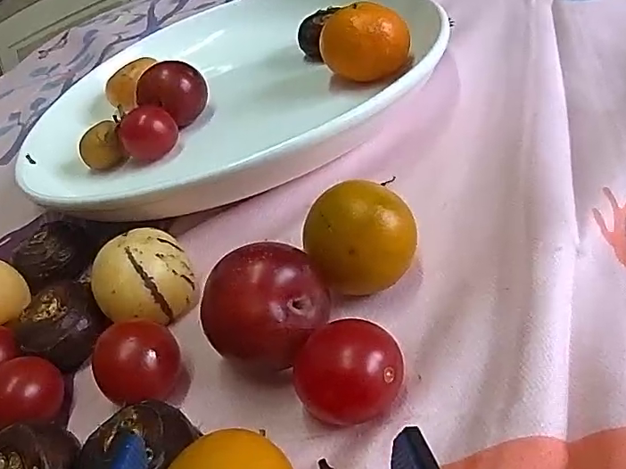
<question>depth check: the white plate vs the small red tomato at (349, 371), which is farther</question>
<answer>The white plate</answer>
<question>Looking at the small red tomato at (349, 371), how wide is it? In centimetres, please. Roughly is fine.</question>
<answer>3 cm</answer>
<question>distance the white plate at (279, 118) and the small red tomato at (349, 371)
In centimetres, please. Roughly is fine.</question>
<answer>18 cm</answer>
